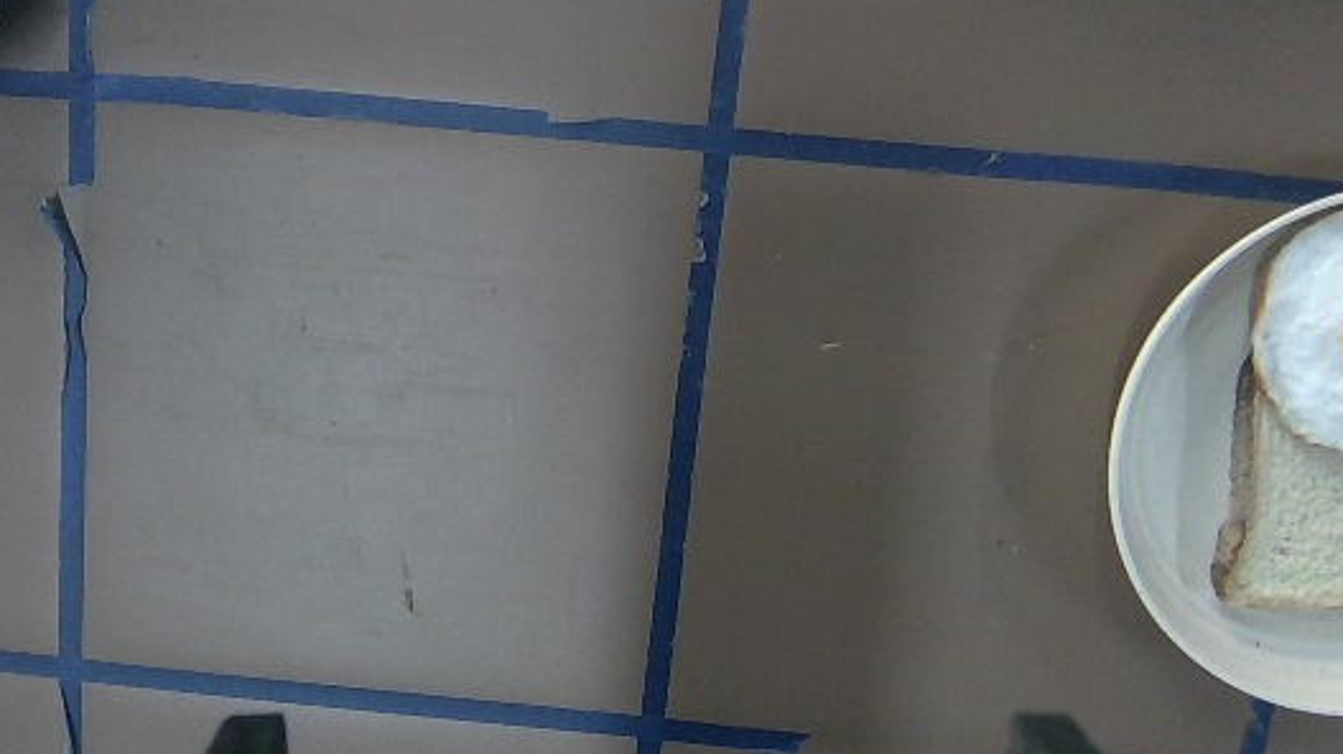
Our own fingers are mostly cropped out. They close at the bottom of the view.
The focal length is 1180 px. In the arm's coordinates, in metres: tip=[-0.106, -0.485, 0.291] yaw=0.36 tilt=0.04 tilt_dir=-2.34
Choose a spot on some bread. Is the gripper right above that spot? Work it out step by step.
Bread: at (1285, 556)
Spot straight below the gripper: (610, 370)
Gap right in the picture ≈ 0.249 m
Gap up in the picture ≈ -0.071 m
Picture right, in the arm's axes = (cos(yaw), sin(yaw)) = (cos(0.36), sin(0.36)) = (0.936, 0.352)
Picture up, in the arm's axes = (-sin(yaw), cos(yaw)) = (-0.352, 0.936)
Move = gap right * picture right + gap up * picture up = 0.249 * (0.936, 0.352) + (-0.071) * (-0.352, 0.936) = (0.258, 0.021) m
New position = tip + move = (-0.106, -0.485) + (0.258, 0.021) = (0.152, -0.464) m
Distance to move = sqrt(0.258^2 + 0.021^2) = 0.259 m
Lined up (within 0.02 m)? 0.259 >= 0.02, so no
